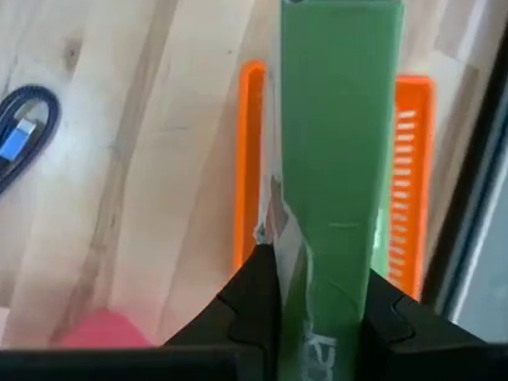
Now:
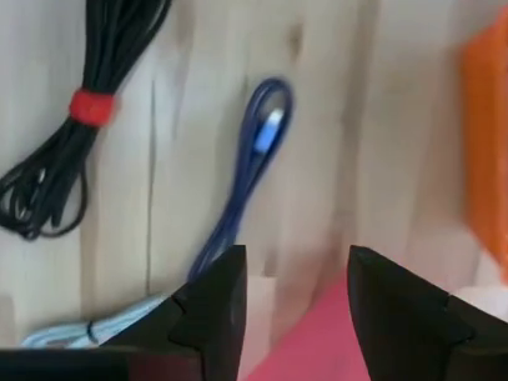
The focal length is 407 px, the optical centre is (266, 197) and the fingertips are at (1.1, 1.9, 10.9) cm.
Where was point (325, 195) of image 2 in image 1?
[85, 221]
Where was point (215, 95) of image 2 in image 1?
out of view
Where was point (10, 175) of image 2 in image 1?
out of view
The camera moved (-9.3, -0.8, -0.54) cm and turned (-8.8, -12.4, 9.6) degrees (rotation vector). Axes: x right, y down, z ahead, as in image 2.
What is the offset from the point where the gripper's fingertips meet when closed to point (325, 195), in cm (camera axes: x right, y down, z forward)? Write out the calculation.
Match in image 1: (85, 221)
Lens distortion: small
Without the rotation = (85, 221) rotated by (8.8, 12.4, -9.6) degrees = (184, 180)
Disparity in x = 184 - 325 = -141 px
Pixels from centre = 184 - 266 = -82 px
Depth = (focal length * move right - pixels from centre * move ahead) / disparity = (407 * (-9.3) - (-82) * (-0.54)) / (-141) = (-3785.1 - 44.28) / (-141) = -3829.38 / (-141) = 27.2 cm
Right of the camera = (x - centre x) * depth / focal length = (325 - 266) * 27.2 / 407 = 3.9 cm
Down from the camera = (y - centre y) * depth / focal length = (195 - 197) * 27.2 / 407 = -0.1 cm
From the fingertips = (right, down, depth) - fingertips = (3.9, -0.1, 27.2) - (1.1, 1.9, 10.9) = (2.8, -2.0, 16.3) cm
Between the fingers? no
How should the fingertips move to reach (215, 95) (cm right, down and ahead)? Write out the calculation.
Match in image 1: out of view, so can't triangulate
Estimated depth: about 24.6 cm
Right of the camera = (x - centre x) * depth / focal length = (215 - 266) * 24.6 / 407 = -3.1 cm
Down from the camera = (y - centre y) * depth / focal length = (95 - 197) * 24.6 / 407 = -6.2 cm
From the fingertips = (right, down, depth) - fingertips = (-3.1, -6.2, 24.6) - (1.1, 1.9, 10.9) = (-4.2, -8.1, 13.7) cm
Between the fingers? no
